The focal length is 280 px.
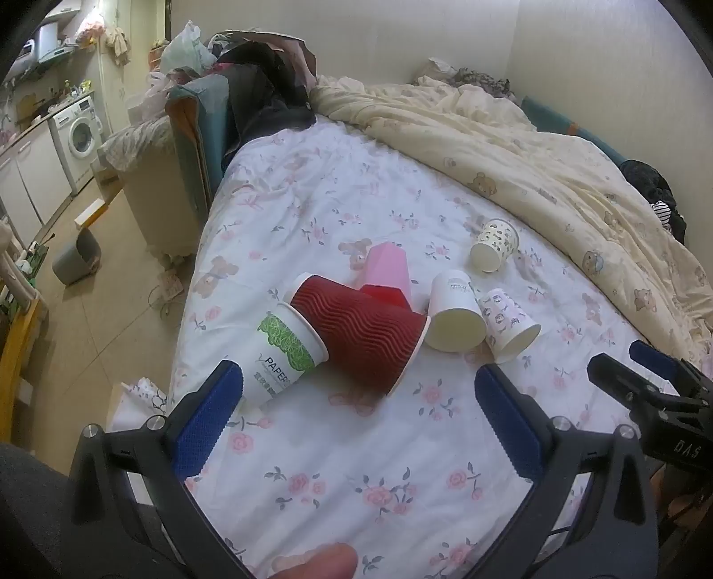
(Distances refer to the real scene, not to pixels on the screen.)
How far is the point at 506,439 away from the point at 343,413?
19.3 cm

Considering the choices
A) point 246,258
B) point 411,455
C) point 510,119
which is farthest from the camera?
point 510,119

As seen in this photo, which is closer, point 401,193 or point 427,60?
point 401,193

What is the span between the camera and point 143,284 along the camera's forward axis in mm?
861

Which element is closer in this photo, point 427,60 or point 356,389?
point 356,389

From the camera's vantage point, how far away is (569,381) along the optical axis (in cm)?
27.9

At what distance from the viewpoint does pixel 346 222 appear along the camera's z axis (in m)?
0.43

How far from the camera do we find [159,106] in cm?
52.1

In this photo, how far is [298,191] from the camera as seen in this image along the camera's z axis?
462mm

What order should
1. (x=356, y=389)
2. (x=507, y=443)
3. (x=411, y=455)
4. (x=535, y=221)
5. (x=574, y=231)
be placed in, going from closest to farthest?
(x=507, y=443)
(x=411, y=455)
(x=356, y=389)
(x=574, y=231)
(x=535, y=221)

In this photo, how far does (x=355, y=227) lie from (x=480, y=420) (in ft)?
1.07

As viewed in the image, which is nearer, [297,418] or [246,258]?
[297,418]

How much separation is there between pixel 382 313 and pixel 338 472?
14.9 cm

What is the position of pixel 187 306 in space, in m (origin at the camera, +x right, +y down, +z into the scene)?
(-0.210, 0.021, 0.295)

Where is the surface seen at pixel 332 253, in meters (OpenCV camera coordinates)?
(-0.034, -0.050, 0.383)

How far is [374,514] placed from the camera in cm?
17.7

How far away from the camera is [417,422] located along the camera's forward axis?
24.6 centimetres

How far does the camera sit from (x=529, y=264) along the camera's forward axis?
1.350 feet

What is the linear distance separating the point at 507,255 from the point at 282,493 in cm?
42.4

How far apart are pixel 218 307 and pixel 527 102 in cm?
175.9

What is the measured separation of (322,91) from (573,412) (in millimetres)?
1107

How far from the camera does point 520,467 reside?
0.06 metres

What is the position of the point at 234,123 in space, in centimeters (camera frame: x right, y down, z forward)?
(-26.2, -35.3, 46.7)
